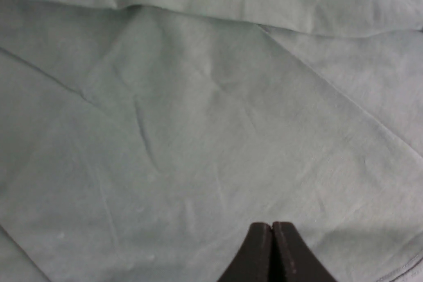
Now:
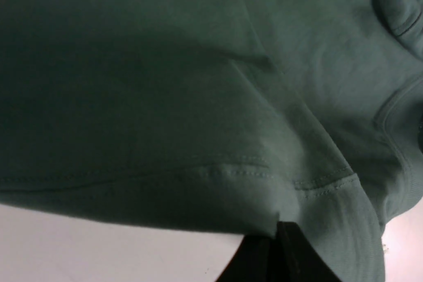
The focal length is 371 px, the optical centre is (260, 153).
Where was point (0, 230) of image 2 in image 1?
out of view
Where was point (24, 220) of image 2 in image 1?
out of view
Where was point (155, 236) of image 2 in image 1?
out of view
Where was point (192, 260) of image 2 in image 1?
out of view
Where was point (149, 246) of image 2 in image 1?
out of view
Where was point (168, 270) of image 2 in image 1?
out of view
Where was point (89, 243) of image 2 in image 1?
out of view
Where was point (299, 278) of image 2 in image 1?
on the gripper
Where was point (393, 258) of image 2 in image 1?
out of view
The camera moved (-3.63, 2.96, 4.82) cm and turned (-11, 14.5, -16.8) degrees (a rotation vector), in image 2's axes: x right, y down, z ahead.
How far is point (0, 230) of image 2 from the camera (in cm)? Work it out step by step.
Same point in image 1: out of view, so can't triangulate
Depth: about 17.5 cm
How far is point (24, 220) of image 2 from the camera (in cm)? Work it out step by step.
Same point in image 1: out of view, so can't triangulate
Depth: about 17.8 cm
